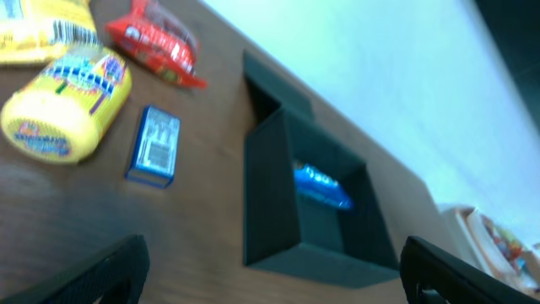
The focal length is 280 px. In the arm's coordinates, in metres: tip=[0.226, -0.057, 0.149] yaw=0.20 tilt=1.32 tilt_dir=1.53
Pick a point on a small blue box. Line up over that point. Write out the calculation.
Small blue box: pixel (150, 170)
Where the gripper would land: below the image
Gap right in the image ≈ -0.016 m
Gap up in the image ≈ 0.110 m
Image right, in the arm's axes = (cos(yaw), sin(yaw)) = (cos(0.20), sin(0.20)) = (0.980, 0.199)
Image up, in the arm's axes = (-sin(yaw), cos(yaw)) = (-0.199, 0.980)
Move = gap right * image right + gap up * image up = -0.016 * (0.980, 0.199) + 0.110 * (-0.199, 0.980) = (-0.038, 0.105) m
Goal = tip + move = (0.226, -0.057) + (-0.038, 0.105) = (0.188, 0.048) m
Distance to move = sqrt((-0.038)^2 + 0.105^2) = 0.112 m
Already lined up (within 0.02 m)? 0.112 >= 0.02, so no
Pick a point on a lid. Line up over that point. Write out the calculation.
Lid: pixel (49, 127)
Where the gripper would land: below the image
Gap right in the image ≈ -0.089 m
Gap up in the image ≈ 0.089 m
Image right, in the arm's axes = (cos(yaw), sin(yaw)) = (cos(0.20), sin(0.20)) = (0.980, 0.199)
Image up, in the arm's axes = (-sin(yaw), cos(yaw)) = (-0.199, 0.980)
Move = gap right * image right + gap up * image up = -0.089 * (0.980, 0.199) + 0.089 * (-0.199, 0.980) = (-0.105, 0.070) m
Goal = tip + move = (0.226, -0.057) + (-0.105, 0.070) = (0.121, 0.013) m
Distance to move = sqrt((-0.105)^2 + 0.070^2) = 0.126 m
Already lined up (within 0.02 m)? 0.126 >= 0.02, so no
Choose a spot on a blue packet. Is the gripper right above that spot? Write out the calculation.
Blue packet: pixel (317, 186)
Where the gripper would land: below the image
Gap right in the image ≈ 0.204 m
Gap up in the image ≈ 0.200 m
Image right, in the arm's axes = (cos(yaw), sin(yaw)) = (cos(0.20), sin(0.20)) = (0.980, 0.199)
Image up, in the arm's axes = (-sin(yaw), cos(yaw)) = (-0.199, 0.980)
Move = gap right * image right + gap up * image up = 0.204 * (0.980, 0.199) + 0.200 * (-0.199, 0.980) = (0.160, 0.237) m
Goal = tip + move = (0.226, -0.057) + (0.160, 0.237) = (0.386, 0.180) m
Distance to move = sqrt(0.160^2 + 0.237^2) = 0.286 m
Lined up (within 0.02 m)? 0.286 >= 0.02, so no
